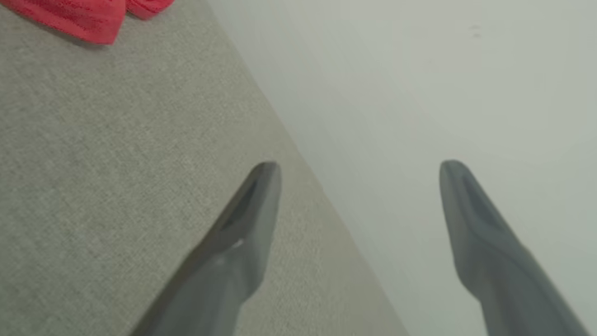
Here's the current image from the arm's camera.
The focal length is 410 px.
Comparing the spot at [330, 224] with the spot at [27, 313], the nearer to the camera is the spot at [27, 313].
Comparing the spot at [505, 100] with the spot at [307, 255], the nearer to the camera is the spot at [307, 255].
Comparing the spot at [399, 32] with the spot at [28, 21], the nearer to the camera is the spot at [28, 21].
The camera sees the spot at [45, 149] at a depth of 20.5cm.
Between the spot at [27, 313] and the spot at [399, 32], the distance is 52.5cm.
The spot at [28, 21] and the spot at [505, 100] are 56.7cm apart.
